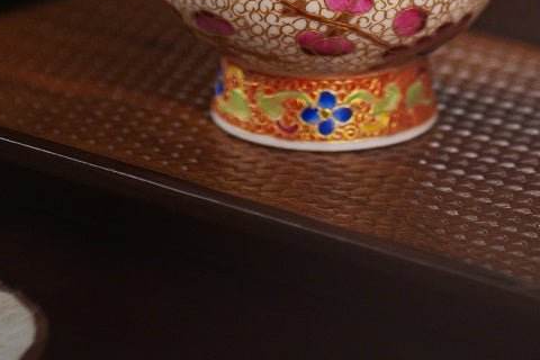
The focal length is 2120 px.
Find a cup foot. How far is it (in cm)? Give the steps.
Position in the image: (325, 107)
Opposite edges: (210, 107), (435, 107)
Size in pixels = 435 - 210 = 225 px
Actual size: about 3.5 cm
Depth = focal length * actual size / size in pixels = 2120 * 3.5 / 225 = 33.0 cm
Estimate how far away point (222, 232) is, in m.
0.29
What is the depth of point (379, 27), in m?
0.32
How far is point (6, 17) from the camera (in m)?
0.37
